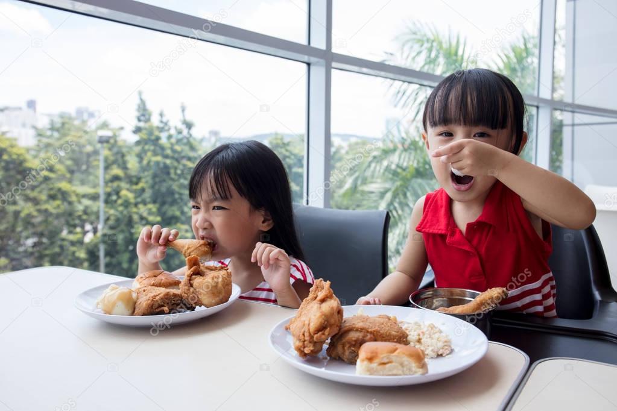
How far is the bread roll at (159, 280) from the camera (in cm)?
100.3
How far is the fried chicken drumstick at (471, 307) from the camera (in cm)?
87.2
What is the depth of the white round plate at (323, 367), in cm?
67.1
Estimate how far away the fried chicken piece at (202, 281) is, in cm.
92.9
